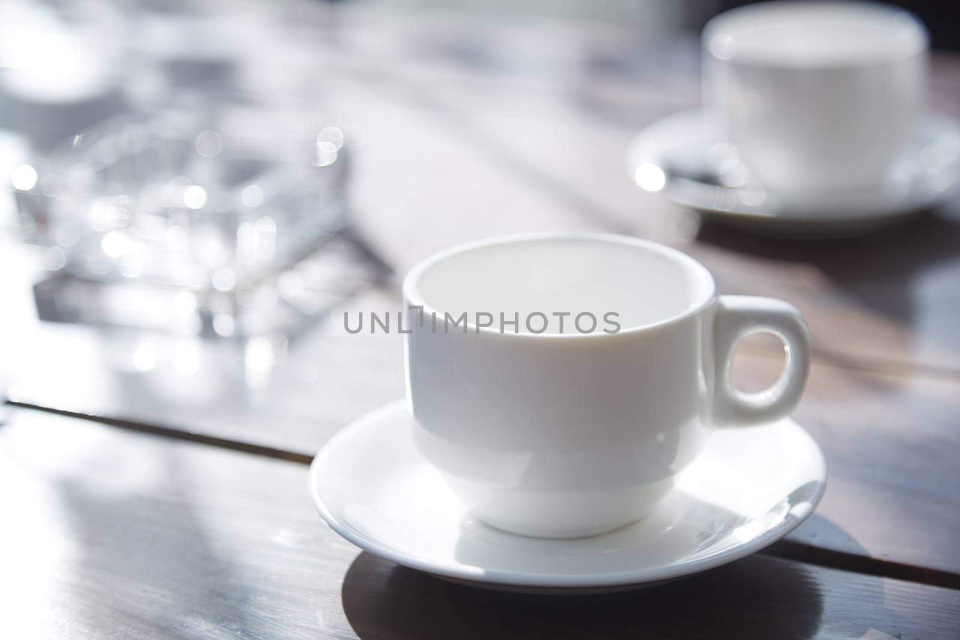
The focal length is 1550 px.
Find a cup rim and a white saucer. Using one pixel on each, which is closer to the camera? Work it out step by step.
Cup rim: at (535, 237), depth: about 45.4 cm
White saucer: at (620, 558), depth: about 40.4 cm
Depths: 40.4 < 45.4
Answer: white saucer
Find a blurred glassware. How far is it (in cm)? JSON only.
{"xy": [186, 208], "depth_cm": 58.5}
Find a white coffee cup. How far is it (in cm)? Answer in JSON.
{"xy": [576, 383], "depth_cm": 39.0}
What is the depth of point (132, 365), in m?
0.532
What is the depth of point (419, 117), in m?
0.811
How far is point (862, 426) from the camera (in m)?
0.486
